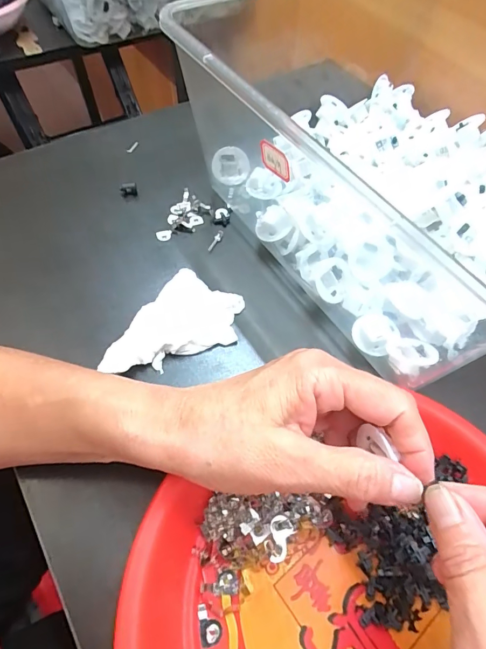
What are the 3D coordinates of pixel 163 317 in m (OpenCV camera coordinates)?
(-0.056, -0.005, 0.286)

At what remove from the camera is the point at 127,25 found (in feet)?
1.696

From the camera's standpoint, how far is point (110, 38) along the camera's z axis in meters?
0.512

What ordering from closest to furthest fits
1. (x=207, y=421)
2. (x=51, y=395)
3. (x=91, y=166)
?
(x=207, y=421) → (x=51, y=395) → (x=91, y=166)

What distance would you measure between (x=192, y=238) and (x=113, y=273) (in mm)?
74

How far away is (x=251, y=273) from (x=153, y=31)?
0.440 m

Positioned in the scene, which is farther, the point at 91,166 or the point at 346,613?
the point at 91,166

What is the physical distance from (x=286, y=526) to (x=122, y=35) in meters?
0.607

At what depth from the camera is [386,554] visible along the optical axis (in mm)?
222

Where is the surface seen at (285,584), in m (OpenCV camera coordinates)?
(0.023, 0.140, 0.218)

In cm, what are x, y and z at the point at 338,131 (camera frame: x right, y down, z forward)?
(8.9, -18.1, 35.9)

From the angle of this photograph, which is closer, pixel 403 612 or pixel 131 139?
pixel 403 612

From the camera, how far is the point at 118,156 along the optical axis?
40.4cm

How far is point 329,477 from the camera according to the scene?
16.3 cm

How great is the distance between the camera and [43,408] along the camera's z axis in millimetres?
207

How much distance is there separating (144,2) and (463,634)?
2.180 ft

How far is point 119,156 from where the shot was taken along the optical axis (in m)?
0.405

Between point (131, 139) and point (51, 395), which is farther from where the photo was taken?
point (131, 139)

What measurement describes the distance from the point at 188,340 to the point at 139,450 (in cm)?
11.2

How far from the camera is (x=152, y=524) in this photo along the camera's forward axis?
216 mm

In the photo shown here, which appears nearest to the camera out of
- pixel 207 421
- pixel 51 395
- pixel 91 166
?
pixel 207 421

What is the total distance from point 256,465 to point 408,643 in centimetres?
13.7

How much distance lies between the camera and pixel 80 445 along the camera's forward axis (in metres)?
0.206
